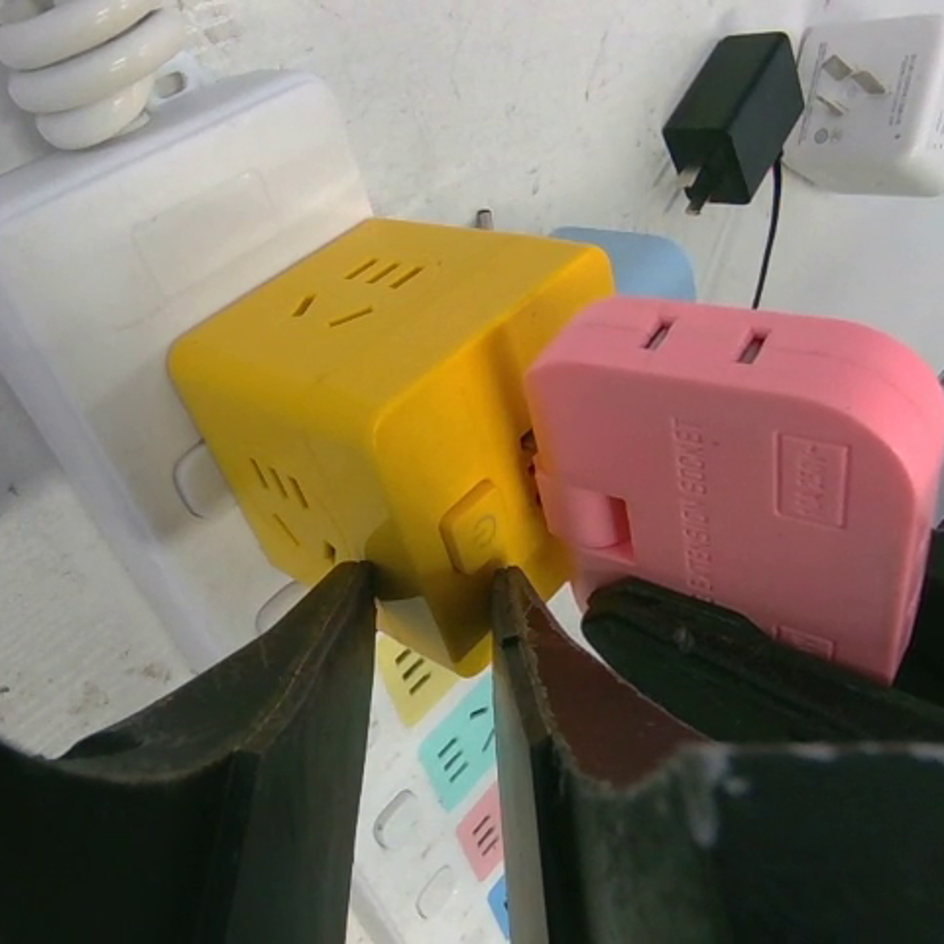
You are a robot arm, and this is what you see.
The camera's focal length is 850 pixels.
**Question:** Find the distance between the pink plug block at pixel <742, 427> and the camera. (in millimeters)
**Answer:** 107 millimeters

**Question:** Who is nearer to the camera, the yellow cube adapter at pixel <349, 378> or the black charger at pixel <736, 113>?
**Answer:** the yellow cube adapter

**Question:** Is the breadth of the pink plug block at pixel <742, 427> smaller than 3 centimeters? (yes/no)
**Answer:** no

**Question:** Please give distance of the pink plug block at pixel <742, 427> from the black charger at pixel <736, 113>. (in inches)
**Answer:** 8.8 inches

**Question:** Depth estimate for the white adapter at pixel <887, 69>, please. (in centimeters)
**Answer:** 32.4 centimeters

